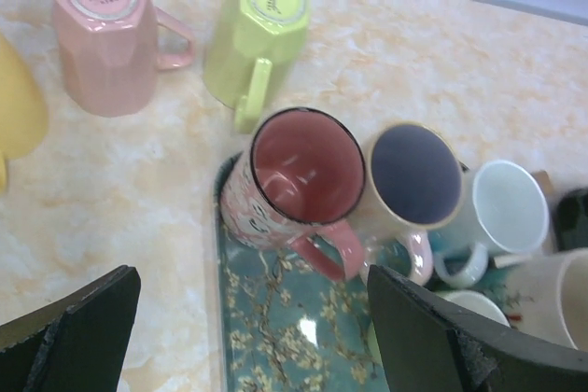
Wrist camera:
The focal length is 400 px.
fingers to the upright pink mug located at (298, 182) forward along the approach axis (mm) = 186
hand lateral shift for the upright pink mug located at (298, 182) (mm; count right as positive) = 43
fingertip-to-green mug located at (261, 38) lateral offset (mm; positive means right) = 7
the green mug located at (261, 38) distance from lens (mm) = 318
